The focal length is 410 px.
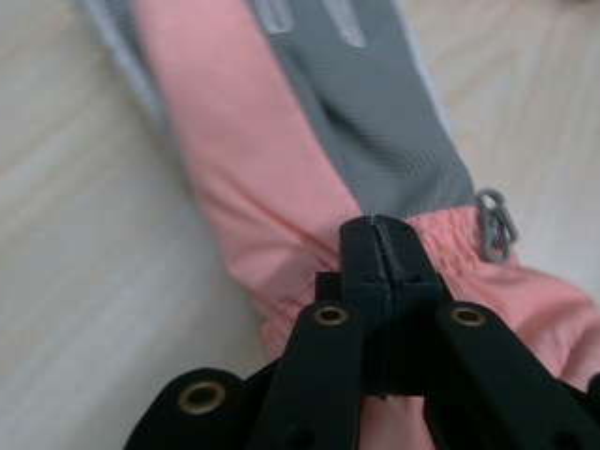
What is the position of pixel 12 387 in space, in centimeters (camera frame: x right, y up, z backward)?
(-8.5, -4.8, -12.8)

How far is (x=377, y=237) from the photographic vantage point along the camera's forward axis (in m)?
0.106

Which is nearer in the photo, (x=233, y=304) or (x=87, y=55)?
(x=233, y=304)

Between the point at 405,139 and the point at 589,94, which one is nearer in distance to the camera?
the point at 405,139

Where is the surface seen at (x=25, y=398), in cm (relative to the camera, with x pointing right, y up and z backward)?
(-8.0, -5.1, -12.7)

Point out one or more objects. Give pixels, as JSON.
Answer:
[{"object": "glove", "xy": [315, 141]}]

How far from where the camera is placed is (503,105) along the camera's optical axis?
177 mm

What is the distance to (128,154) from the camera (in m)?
0.157

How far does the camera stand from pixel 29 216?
146 mm

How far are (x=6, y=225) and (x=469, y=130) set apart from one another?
7.02 inches

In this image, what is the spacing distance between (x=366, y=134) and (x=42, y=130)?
11.9 centimetres

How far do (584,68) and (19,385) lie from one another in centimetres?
26.3

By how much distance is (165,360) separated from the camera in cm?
13.2

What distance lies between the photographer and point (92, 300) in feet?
0.451

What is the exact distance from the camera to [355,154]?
148mm

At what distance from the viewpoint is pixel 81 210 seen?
14.8cm

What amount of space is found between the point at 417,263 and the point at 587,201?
12.4 centimetres

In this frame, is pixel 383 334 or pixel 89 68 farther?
pixel 89 68
